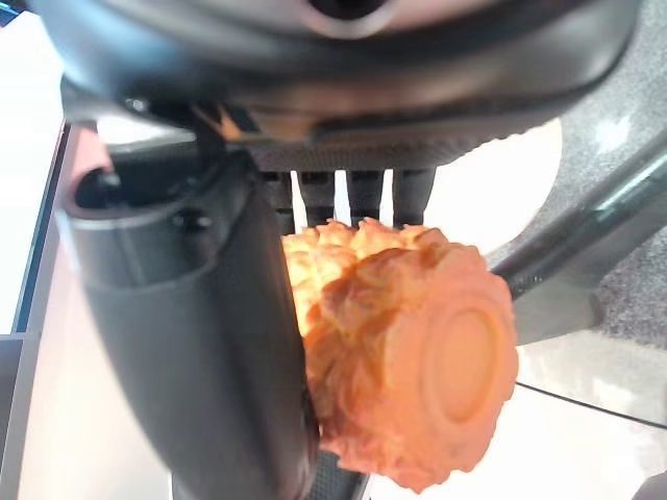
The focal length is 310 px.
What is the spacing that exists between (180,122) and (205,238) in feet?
0.06

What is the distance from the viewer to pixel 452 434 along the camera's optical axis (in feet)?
0.24

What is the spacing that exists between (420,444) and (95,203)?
75 millimetres

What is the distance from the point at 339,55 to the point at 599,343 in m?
0.28

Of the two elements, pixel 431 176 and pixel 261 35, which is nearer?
pixel 261 35

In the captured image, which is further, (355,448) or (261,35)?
(355,448)

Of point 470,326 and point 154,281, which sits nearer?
point 154,281

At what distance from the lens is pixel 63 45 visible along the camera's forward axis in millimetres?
39

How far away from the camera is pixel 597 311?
226mm

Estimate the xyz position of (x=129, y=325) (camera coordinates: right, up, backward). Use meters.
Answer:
(-0.027, -0.009, -0.042)

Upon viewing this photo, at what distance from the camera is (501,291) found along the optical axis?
9.0 centimetres

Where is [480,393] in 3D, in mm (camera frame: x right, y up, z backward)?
(38, -34, -80)

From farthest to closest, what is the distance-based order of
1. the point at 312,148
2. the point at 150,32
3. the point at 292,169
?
the point at 292,169
the point at 312,148
the point at 150,32

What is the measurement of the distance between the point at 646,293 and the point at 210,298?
275mm

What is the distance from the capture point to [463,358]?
77mm

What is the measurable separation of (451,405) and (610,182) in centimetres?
23.1

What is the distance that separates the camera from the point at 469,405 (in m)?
0.08

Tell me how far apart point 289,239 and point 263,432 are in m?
0.06

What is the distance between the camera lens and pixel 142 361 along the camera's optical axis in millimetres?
44

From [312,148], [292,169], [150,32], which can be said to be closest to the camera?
[150,32]

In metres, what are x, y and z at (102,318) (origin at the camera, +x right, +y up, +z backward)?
(-0.031, -0.008, -0.043)

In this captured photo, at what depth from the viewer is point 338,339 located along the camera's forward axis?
7.2 centimetres

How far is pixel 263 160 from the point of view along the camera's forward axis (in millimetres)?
75
